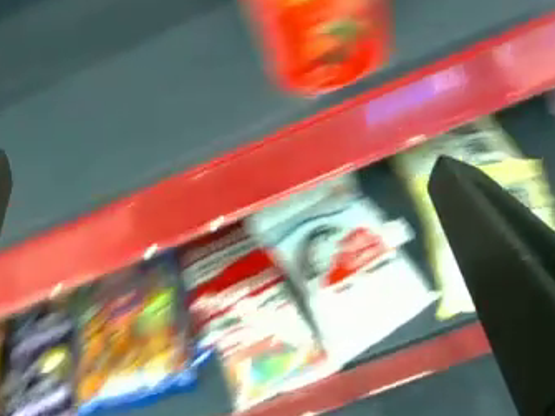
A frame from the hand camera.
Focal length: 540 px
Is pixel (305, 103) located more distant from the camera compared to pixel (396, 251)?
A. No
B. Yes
A. No
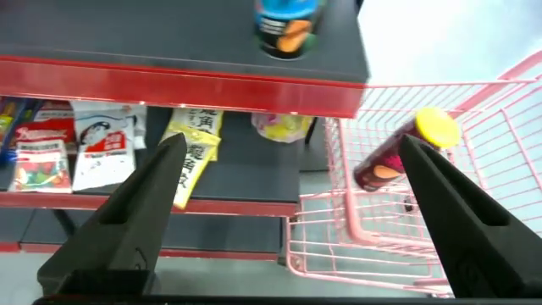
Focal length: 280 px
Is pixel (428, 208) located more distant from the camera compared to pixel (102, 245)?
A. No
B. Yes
B. Yes
